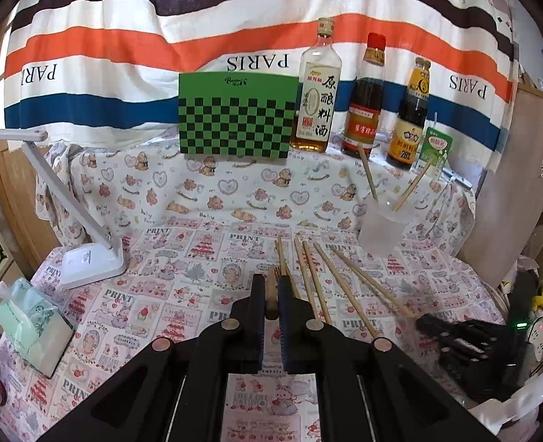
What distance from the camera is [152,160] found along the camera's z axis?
13.70 inches

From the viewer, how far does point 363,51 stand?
0.292 metres

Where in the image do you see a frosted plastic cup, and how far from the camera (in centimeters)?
[381, 231], 35.8 centimeters

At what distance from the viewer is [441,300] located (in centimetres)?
29.8

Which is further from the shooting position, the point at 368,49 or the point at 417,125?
the point at 417,125

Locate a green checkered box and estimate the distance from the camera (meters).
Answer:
(237, 114), 0.294 meters

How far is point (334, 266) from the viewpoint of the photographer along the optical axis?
0.346 metres

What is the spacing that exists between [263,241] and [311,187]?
129 millimetres

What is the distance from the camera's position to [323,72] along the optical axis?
0.299 m

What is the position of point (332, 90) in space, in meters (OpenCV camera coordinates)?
(0.103, -0.219, 0.319)

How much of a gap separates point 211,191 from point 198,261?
0.129 m

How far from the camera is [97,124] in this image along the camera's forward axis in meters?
0.283

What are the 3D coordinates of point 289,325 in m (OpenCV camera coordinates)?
(0.007, 0.038, 0.075)

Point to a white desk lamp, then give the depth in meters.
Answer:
(88,261), 0.268 meters

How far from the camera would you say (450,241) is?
49.0cm

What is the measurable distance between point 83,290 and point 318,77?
1.678 ft

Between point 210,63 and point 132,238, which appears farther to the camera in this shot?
point 132,238

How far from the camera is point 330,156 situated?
379 mm

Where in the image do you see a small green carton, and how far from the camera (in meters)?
[433,151], 0.376 meters

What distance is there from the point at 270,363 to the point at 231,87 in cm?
35.4

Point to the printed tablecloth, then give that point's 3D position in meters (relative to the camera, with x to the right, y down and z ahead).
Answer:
(182, 271), at (-0.134, 0.075, 0.311)

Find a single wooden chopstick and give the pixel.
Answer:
[271,293]

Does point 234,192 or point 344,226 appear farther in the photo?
point 344,226
